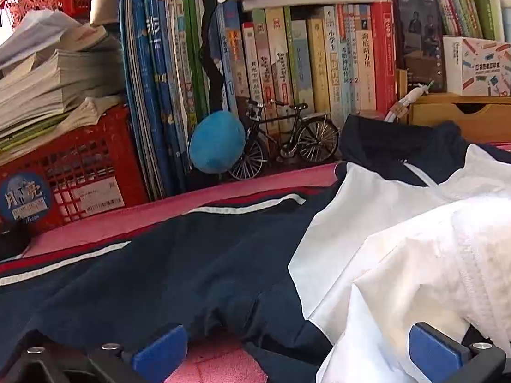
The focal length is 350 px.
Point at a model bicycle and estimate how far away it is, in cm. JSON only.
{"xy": [313, 140], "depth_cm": 46.4}
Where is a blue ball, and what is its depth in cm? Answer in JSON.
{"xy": [218, 140], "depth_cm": 38.0}
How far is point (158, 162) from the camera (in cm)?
39.9
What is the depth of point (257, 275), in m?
0.26
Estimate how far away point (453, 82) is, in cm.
45.8
